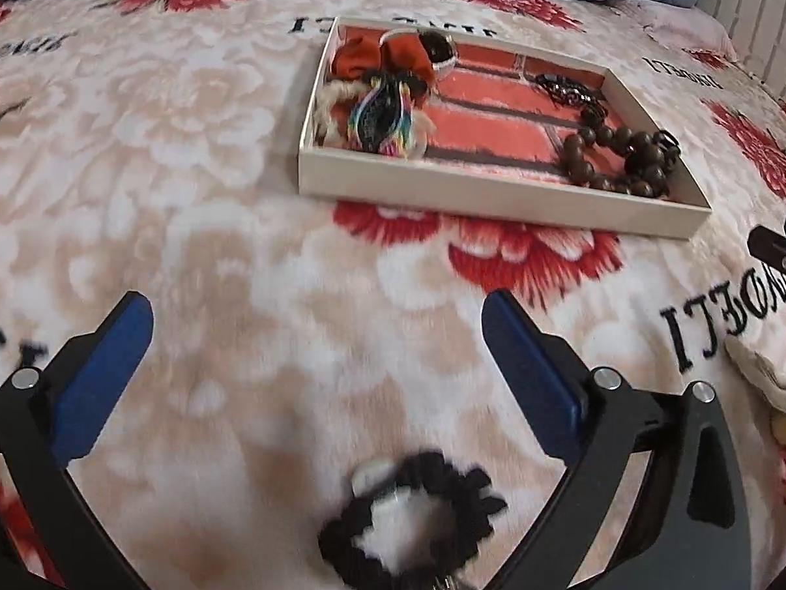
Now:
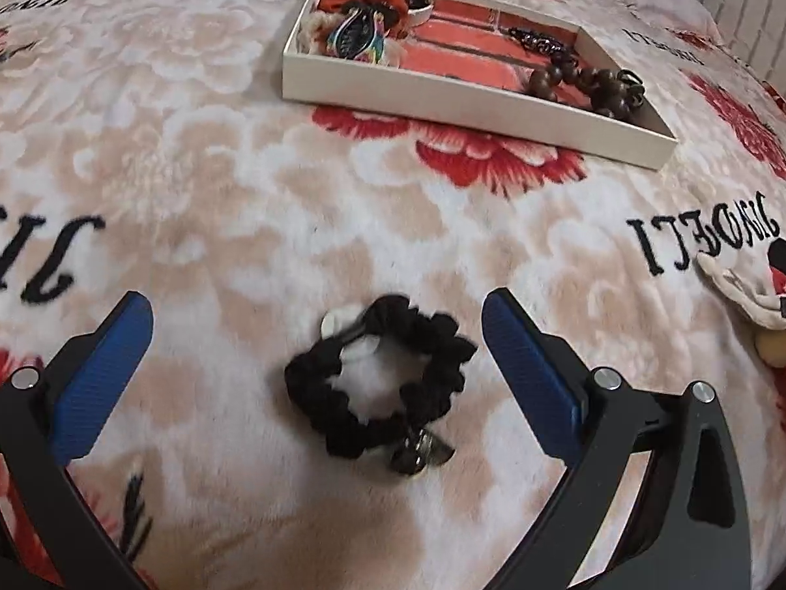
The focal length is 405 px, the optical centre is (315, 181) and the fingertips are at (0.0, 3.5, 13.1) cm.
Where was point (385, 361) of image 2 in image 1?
[414, 510]
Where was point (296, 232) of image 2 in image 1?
[322, 372]
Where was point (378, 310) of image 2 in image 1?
[411, 468]
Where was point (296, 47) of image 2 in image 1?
[312, 130]
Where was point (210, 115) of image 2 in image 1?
[218, 217]
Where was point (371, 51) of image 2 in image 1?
[398, 136]
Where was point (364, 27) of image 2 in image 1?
[388, 100]
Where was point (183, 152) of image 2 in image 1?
[191, 270]
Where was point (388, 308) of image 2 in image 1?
[421, 466]
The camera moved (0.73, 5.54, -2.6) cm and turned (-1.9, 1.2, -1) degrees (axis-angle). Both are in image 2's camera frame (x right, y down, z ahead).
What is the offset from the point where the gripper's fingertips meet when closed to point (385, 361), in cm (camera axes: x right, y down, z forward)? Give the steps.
In image 1: (414, 510)
Lens distortion: too large to triangulate
Depth ~ 14.6 cm
Right of the camera ~ 2.8 cm
Down from the camera ~ 7.1 cm
From the fingertips = (right, down, depth) - fingertips = (2.8, 7.1, 14.6) - (0.0, 3.5, 13.1) = (2.8, 3.6, 1.5) cm
Between the fingers? no
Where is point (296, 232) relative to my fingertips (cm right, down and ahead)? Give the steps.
In image 1: (322, 372)
Lens distortion: too large to triangulate
Depth ~ 19.3 cm
Right of the camera = (x - centre x) * depth / focal length = (296 - 315) * 19.3 / 405 = -0.9 cm
Down from the camera = (y - centre y) * depth / focal length = (232 - 181) * 19.3 / 405 = 2.4 cm
From the fingertips = (right, down, depth) - fingertips = (-0.9, 2.4, 19.3) - (0.0, 3.5, 13.1) = (-0.9, -1.1, 6.2) cm
Between the fingers? no
